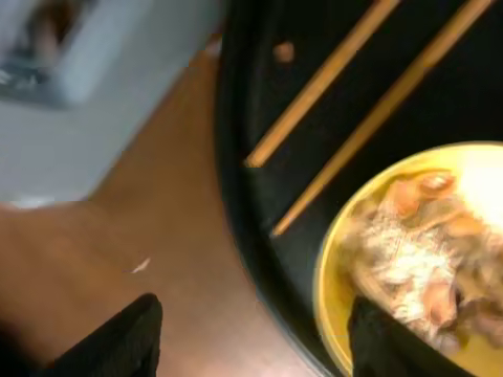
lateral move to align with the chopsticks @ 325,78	0.037 m to the right
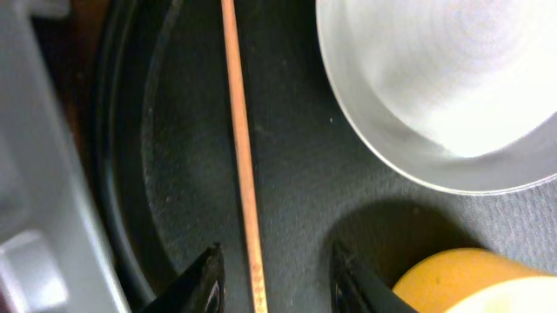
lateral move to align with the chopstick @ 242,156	0.019 m to the left
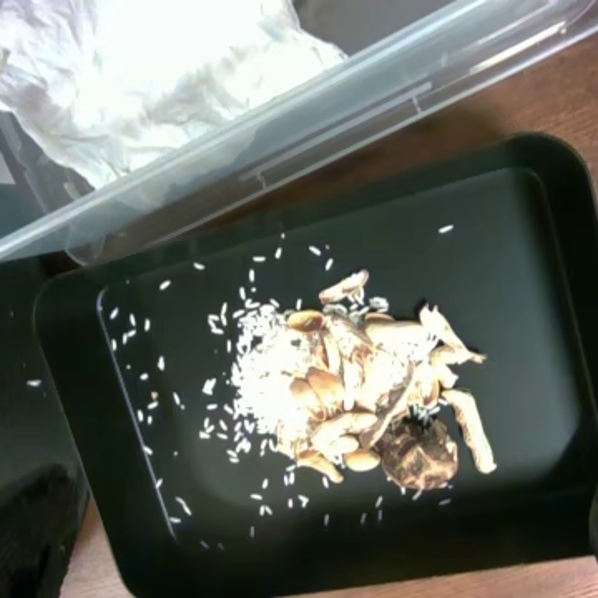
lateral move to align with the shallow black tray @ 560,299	0.111 m to the right
